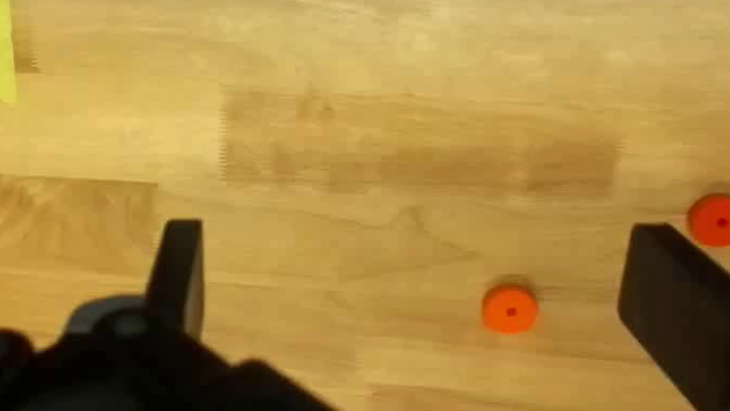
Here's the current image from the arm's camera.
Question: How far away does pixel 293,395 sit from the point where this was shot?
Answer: 3.7 inches

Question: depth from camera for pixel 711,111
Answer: 21.3 inches

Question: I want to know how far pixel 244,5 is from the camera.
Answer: 19.7 inches

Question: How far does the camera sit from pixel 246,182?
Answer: 21.9 inches

